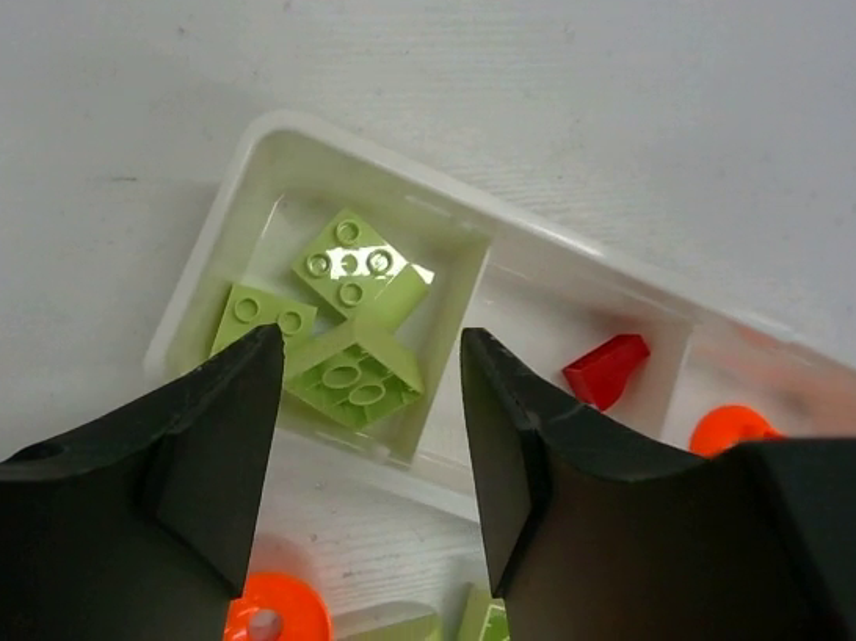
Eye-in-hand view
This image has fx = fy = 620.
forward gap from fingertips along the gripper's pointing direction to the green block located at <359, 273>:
6.0 cm.
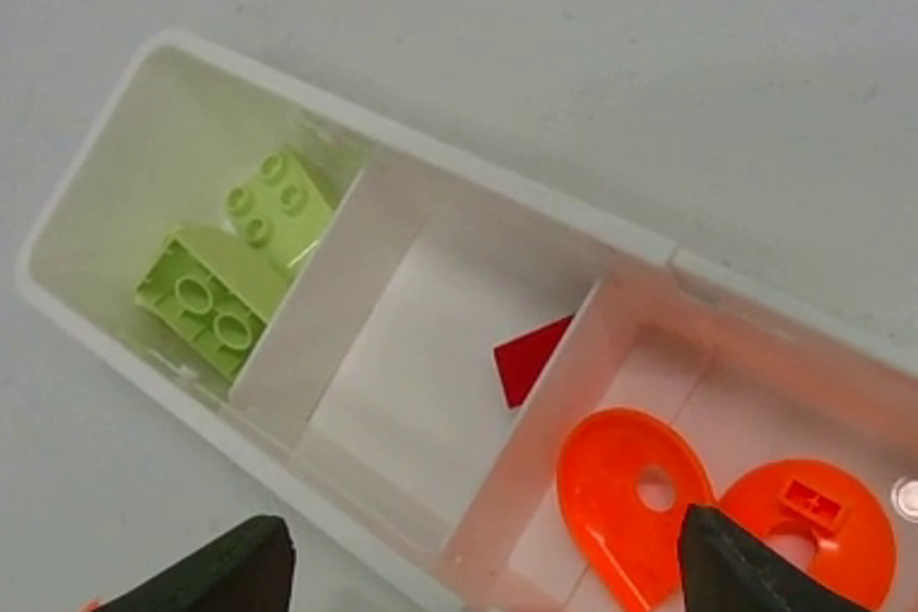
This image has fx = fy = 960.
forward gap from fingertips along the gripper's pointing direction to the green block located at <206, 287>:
13.5 cm.
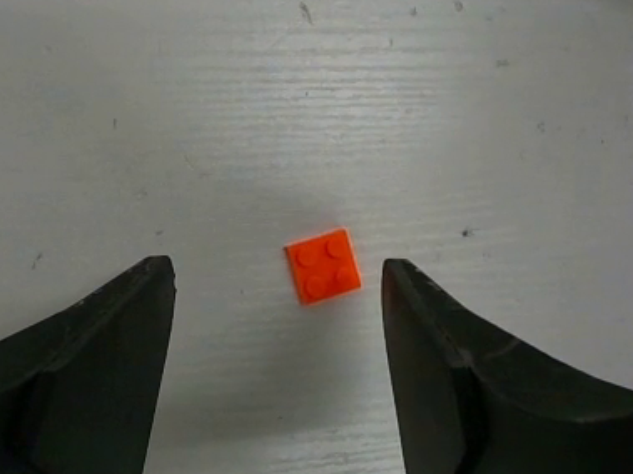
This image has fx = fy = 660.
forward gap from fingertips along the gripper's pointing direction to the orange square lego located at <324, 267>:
1.1 cm.
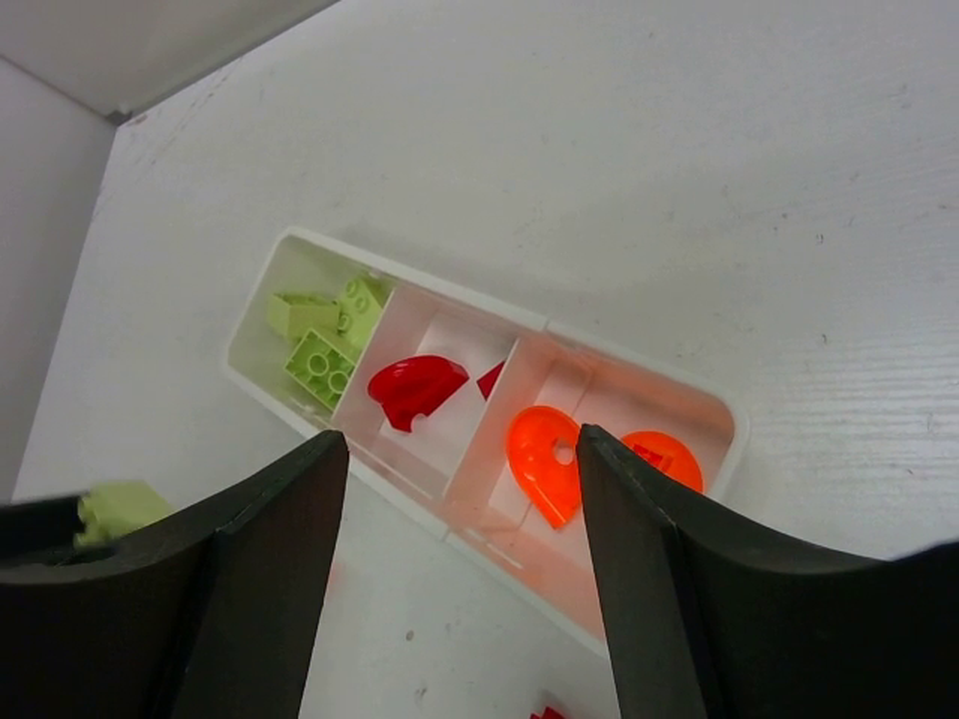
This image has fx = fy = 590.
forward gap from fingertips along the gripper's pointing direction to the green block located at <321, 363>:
14.1 cm.
